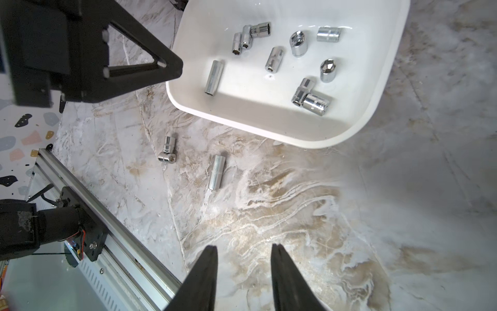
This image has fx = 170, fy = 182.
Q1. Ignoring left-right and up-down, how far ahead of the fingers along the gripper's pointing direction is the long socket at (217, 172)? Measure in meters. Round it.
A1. 0.16

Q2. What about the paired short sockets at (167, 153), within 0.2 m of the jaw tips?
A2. no

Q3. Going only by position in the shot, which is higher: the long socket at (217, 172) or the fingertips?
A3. the long socket at (217, 172)

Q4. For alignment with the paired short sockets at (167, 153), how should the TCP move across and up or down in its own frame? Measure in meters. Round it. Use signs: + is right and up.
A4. [-0.14, -0.04]

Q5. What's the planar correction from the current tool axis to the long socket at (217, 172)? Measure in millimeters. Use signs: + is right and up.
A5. [-44, -55]

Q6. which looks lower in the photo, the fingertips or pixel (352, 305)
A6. pixel (352, 305)

